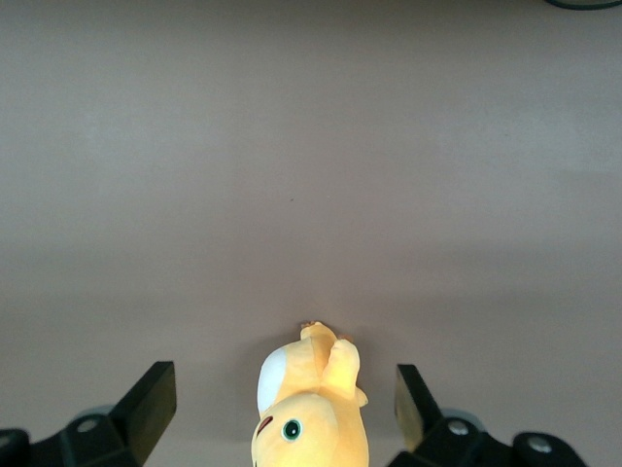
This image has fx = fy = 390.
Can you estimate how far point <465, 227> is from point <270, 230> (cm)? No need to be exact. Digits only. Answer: 27
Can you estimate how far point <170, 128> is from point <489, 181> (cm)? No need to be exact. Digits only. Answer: 43
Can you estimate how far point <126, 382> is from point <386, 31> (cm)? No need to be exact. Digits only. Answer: 64
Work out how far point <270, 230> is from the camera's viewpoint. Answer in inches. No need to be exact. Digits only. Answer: 21
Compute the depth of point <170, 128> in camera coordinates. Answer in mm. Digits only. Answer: 520
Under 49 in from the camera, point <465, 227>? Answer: yep
